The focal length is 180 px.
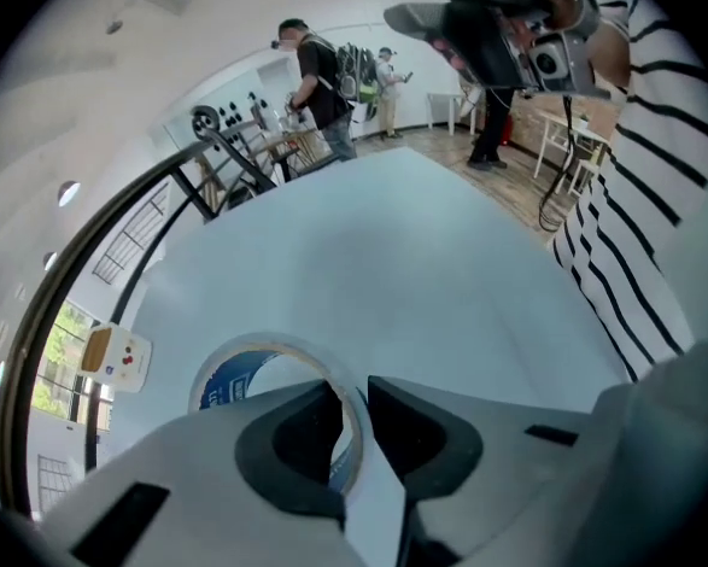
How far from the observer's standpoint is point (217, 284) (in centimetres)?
26.5

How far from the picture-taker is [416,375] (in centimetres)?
13.4

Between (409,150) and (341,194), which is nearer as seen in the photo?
(341,194)

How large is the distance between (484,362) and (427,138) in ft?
12.671

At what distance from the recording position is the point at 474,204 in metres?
0.229

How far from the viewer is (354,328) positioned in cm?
17.0

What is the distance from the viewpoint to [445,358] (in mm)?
135

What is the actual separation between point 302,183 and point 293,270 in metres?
0.277

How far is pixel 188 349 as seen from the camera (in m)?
0.201

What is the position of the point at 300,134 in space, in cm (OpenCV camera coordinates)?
(-41.4, -117.2, 118.5)

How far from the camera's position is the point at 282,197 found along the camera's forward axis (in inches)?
15.06

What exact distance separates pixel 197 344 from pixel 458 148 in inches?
135.58

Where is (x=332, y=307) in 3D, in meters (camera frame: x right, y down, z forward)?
(-0.023, 0.025, 0.189)

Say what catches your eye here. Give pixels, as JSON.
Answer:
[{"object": "tape roll", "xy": [270, 343]}]

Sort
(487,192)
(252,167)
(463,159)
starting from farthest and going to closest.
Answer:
(463,159)
(487,192)
(252,167)

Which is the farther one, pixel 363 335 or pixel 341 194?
pixel 341 194

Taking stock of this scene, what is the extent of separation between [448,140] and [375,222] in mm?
3602

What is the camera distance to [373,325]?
167 millimetres
